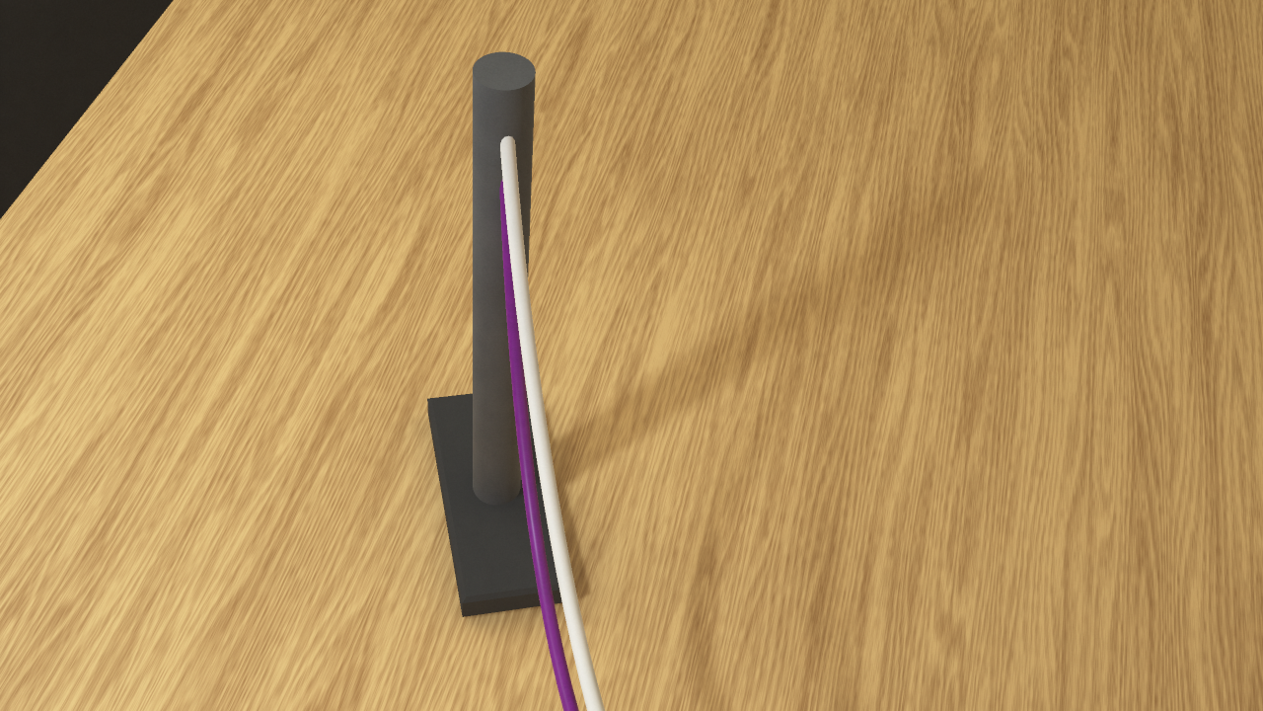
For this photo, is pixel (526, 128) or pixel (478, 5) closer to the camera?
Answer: Pixel (526, 128)
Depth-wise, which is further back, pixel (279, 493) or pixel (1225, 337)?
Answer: Pixel (1225, 337)
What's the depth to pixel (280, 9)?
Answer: Roughly 99.4 cm
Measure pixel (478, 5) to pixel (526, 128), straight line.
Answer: Roughly 48.5 cm
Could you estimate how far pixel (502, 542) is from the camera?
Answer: Roughly 70.2 cm
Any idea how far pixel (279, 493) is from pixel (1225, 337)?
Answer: Roughly 52.2 cm
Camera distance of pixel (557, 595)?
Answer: Roughly 69.2 cm
